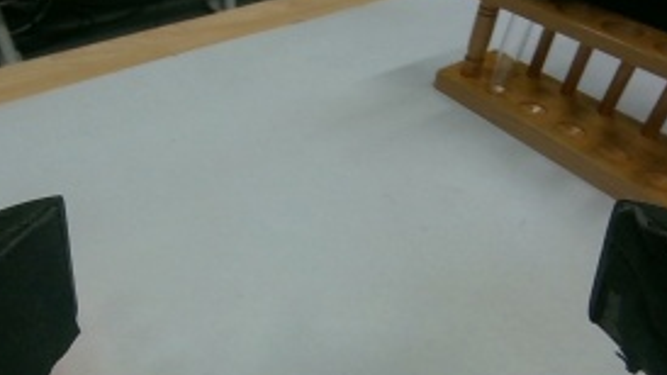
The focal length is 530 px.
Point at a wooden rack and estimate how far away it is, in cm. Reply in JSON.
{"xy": [617, 149], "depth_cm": 33.0}
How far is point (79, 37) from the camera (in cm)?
180.2
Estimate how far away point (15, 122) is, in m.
0.36
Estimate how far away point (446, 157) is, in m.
0.34
